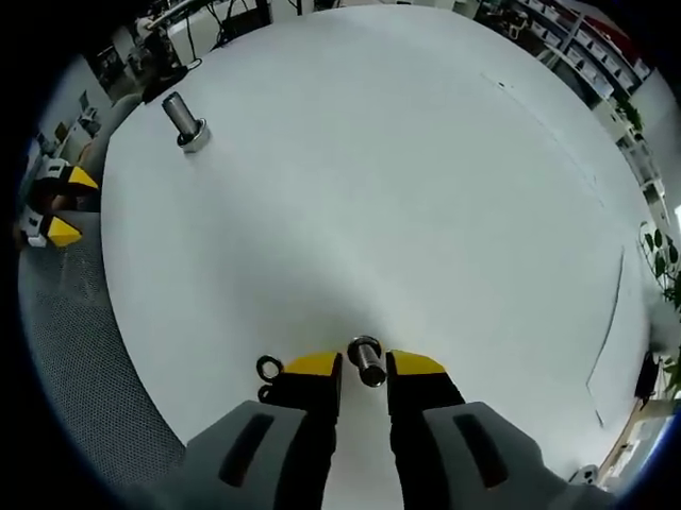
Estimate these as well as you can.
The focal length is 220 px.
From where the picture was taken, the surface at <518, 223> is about 6 inches away.
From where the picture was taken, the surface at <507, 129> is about 7 inches away.
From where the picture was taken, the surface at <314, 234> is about 6 inches away.
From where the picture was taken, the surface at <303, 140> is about 7 inches away.
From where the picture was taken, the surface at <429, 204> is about 6 inches away.
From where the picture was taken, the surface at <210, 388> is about 5 inches away.
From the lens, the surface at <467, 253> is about 6 inches away.
